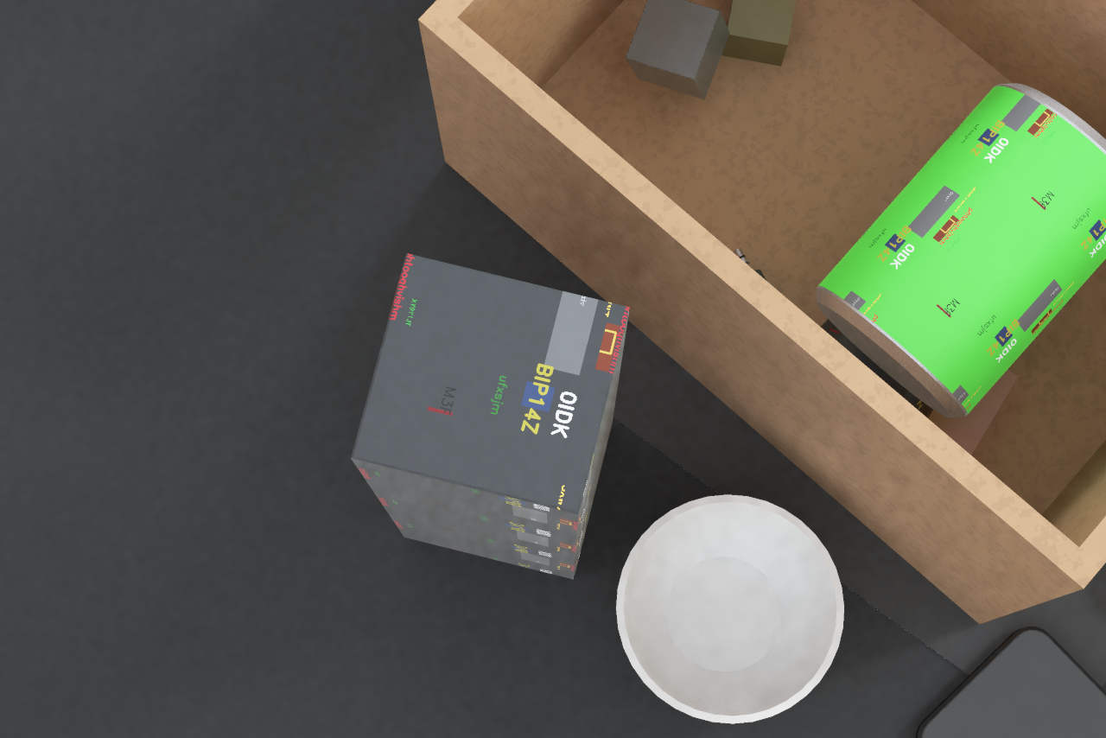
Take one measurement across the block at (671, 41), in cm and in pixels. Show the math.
Physical size ≈ 3.8 cm
Opposite edges: (636, 28), (719, 59)
Apparent size = √((719 - 636)² + (59 - 28)²) = 89 px
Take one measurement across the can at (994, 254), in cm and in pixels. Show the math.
Physical size ≈ 7.3 cm
Opposite edges: (910, 180), (1058, 311)
Apparent size = √((1058 - 910)² + (311 - 180)²) = 198 px
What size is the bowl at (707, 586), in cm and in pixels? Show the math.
Physical size ≈ 9.0 cm
Opposite edges: (649, 528), (811, 689)
Apparent size = √((811 - 649)² + (689 - 528)²) = 228 px
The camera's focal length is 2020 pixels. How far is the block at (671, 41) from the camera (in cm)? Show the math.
Distance = focal length · physical size / apparent size = 2020 · 3.8 / 89 = 86.2 cm
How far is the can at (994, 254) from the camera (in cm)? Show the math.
Distance = focal length · physical size / apparent size = 2020 · 7.3 / 198 = 74.5 cm
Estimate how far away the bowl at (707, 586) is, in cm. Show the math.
Distance = focal length · physical size / apparent size = 2020 · 9.0 / 228 = 79.7 cm
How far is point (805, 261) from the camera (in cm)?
86.5
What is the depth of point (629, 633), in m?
0.81
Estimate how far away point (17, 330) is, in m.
0.86
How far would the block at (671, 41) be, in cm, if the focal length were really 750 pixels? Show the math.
Distance = focal length · physical size / apparent size = 750 · 3.8 / 89 = 32.0 cm
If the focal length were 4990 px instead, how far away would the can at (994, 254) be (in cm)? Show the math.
Distance = focal length · physical size / apparent size = 4990 · 7.3 / 198 = 184.0 cm
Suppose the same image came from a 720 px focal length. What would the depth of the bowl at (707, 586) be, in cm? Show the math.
Distance = focal length · physical size / apparent size = 720 · 9.0 / 228 = 28.4 cm
